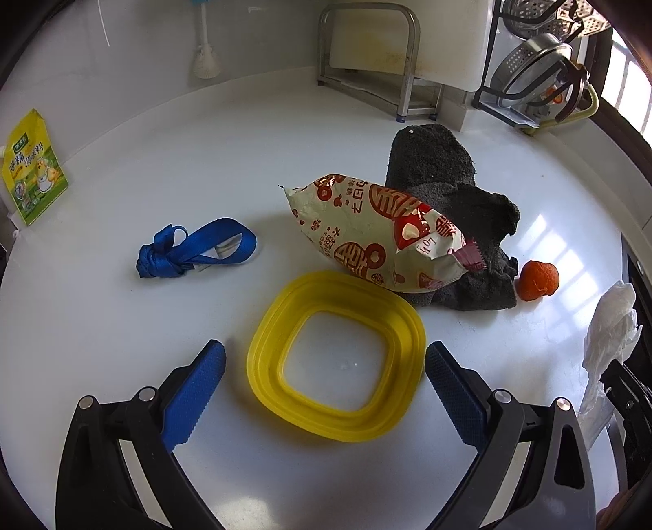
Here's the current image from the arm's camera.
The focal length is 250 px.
[request] What's the minimum gripper opening that fits around the snack wrapper at (381, 232)?
[reply] 0.042 meters
[request] Compute the depth of the snack wrapper at (381, 232) in camera coordinates.
[reply] 0.104 meters
[request] Compute the depth of the dark rag in camera coordinates.
[reply] 0.104 meters
